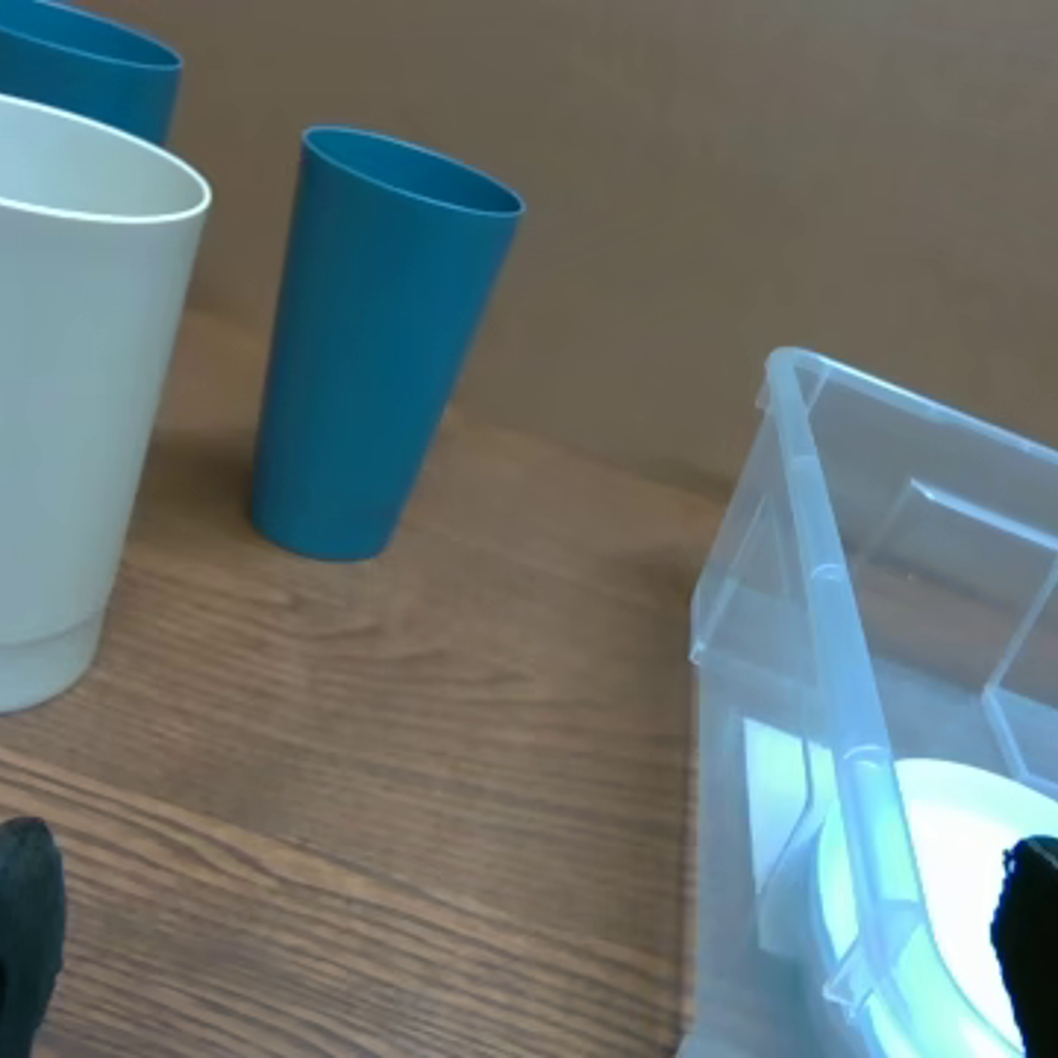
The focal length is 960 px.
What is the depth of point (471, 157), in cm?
54.4
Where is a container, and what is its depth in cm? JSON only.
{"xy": [1015, 656], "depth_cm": 51.4}
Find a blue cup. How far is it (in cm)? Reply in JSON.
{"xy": [401, 233], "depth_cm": 34.0}
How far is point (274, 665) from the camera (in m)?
0.354
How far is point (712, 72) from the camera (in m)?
0.511
